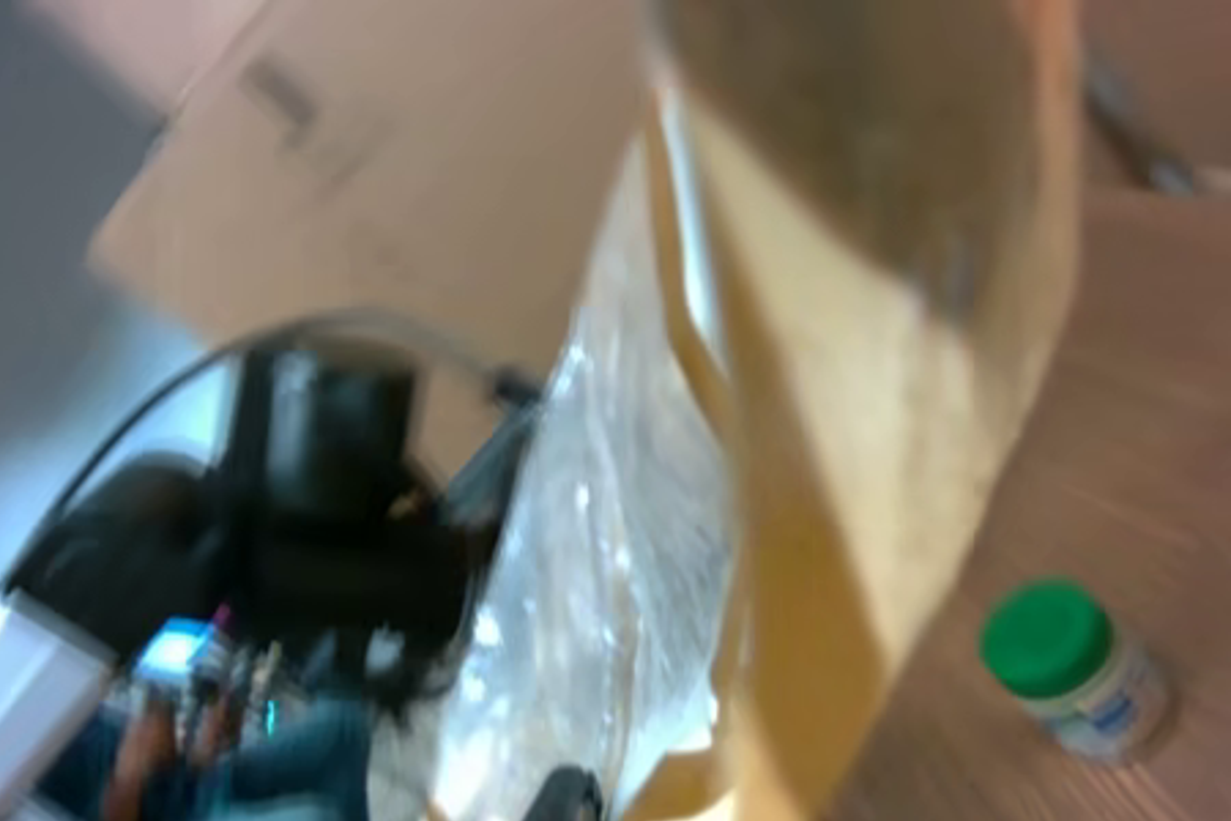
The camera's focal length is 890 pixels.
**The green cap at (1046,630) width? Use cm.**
6.3 centimetres

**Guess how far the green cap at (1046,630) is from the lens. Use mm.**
Roughly 461 millimetres from the viewpoint.

